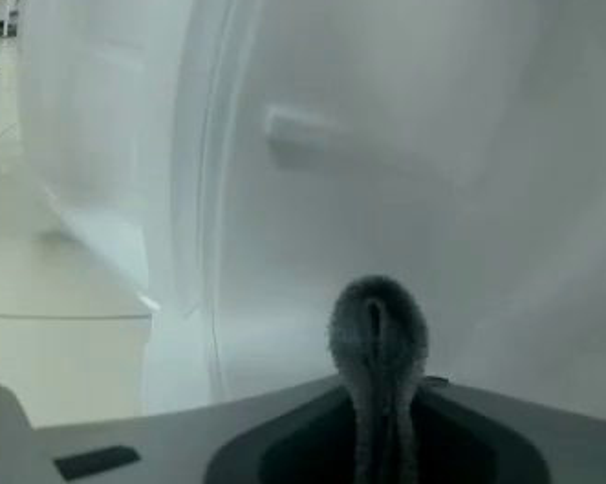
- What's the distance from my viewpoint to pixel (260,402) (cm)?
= 8.5
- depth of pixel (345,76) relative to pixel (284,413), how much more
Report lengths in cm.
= 5.1
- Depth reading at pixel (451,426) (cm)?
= 6.2
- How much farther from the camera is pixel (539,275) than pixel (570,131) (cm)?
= 3.0
